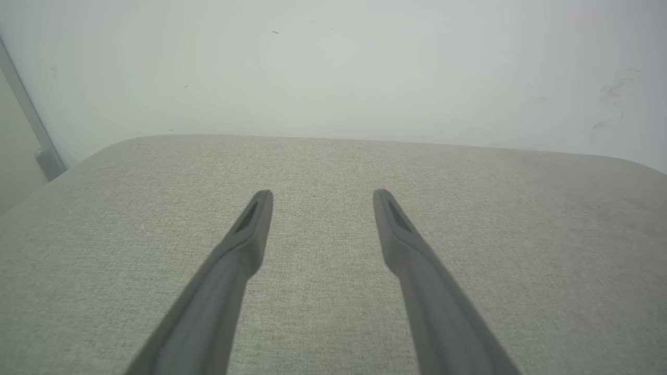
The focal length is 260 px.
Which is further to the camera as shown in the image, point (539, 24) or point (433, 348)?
point (539, 24)

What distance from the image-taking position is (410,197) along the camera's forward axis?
1.022 ft

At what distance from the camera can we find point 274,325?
0.595 feet

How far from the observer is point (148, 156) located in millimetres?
379

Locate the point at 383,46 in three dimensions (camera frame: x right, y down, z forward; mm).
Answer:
(112, -283, 541)

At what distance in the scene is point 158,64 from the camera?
1.806ft

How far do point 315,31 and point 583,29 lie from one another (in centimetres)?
59.2

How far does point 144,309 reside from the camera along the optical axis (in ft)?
0.602

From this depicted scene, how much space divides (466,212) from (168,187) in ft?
1.163

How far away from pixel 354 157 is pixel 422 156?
0.368 feet

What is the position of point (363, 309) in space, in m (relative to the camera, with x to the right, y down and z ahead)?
(0.025, 0.101, 0.195)

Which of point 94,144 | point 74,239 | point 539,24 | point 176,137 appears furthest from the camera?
point 94,144

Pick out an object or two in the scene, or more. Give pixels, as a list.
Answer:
- grey metal rail (35, 123)

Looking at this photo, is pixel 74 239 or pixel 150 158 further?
pixel 150 158

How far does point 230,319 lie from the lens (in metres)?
0.065

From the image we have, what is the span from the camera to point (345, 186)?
322 millimetres

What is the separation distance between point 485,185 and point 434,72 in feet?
1.113

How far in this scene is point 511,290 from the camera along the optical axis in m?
0.214
